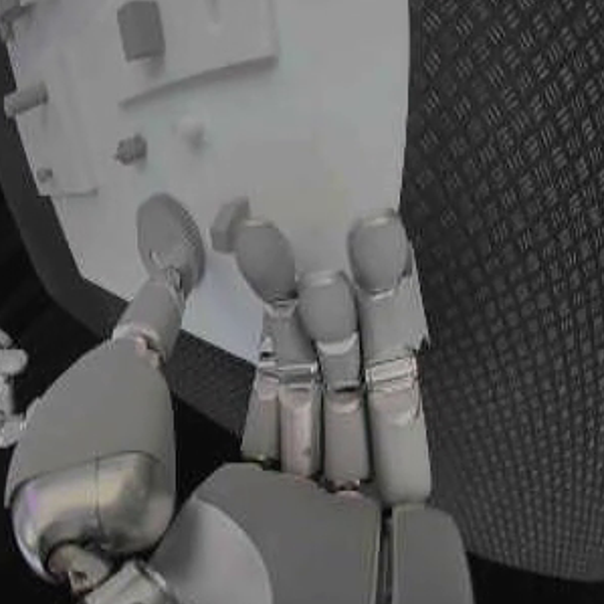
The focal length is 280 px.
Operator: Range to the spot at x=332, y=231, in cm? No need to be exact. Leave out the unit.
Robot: 13
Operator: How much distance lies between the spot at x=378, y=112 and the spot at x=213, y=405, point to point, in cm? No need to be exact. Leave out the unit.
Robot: 28
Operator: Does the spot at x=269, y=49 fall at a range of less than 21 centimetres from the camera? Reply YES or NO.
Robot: YES
